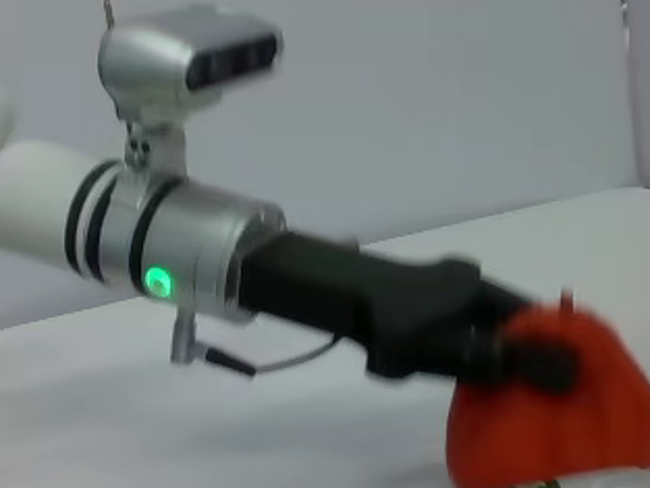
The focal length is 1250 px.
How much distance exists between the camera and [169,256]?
56.8 cm

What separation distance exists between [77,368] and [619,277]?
1.142 feet

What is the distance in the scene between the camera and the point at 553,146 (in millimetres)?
992

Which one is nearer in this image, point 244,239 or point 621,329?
point 244,239

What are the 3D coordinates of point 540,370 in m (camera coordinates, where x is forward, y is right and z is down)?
(0.507, 0.087, 0.051)

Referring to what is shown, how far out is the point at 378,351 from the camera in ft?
1.732

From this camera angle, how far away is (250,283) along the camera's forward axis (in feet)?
1.833

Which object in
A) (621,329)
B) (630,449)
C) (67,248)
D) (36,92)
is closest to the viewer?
(630,449)

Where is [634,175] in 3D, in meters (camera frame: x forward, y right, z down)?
(1.018, 0.253, -0.056)

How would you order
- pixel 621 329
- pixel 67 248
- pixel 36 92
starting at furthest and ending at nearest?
pixel 36 92 > pixel 621 329 > pixel 67 248

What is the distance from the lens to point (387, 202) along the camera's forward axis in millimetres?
963

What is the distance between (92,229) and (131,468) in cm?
12.9

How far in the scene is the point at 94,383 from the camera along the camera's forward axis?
75.9 cm

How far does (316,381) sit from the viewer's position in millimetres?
710

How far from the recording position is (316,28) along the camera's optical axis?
910 millimetres

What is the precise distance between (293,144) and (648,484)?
1.786ft

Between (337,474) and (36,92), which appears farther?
(36,92)

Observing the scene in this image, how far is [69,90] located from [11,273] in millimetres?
133

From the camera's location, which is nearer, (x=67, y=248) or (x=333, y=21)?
(x=67, y=248)

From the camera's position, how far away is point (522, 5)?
953 mm

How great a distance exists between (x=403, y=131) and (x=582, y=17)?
170mm

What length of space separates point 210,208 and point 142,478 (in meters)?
0.142

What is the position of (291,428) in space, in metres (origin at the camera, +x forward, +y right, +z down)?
(0.650, -0.017, 0.094)
